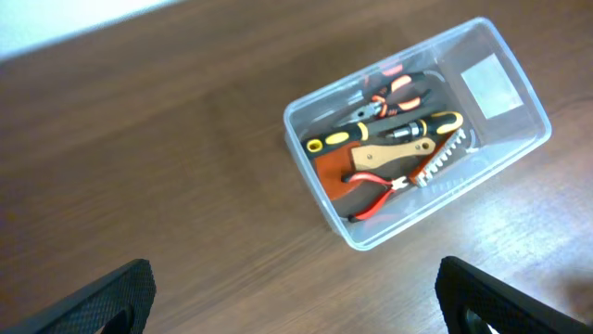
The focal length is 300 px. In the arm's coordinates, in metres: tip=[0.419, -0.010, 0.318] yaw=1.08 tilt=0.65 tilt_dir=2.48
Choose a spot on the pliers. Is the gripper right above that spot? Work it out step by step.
Pliers: pixel (398, 184)
Going straight down, the gripper lands at: (265, 233)
Gap right in the picture ≈ 0.192 m
Gap up in the picture ≈ 0.072 m
Picture right, in the arm's axes = (cos(yaw), sin(yaw)) = (cos(1.08), sin(1.08)) = (0.471, 0.882)
Picture up, in the arm's axes = (-sin(yaw), cos(yaw)) = (-0.882, 0.471)
Move = gap right × picture right + gap up × picture up = 0.192 × (0.471, 0.882) + 0.072 × (-0.882, 0.471) = (0.027, 0.203) m
Target = tip + move = (0.419, -0.010) + (0.027, 0.203) = (0.446, 0.193) m
Distance to move = √(0.027² + 0.203²) = 0.205 m
Lined up (within 0.02 m)? 0.205 ≥ 0.02, so no
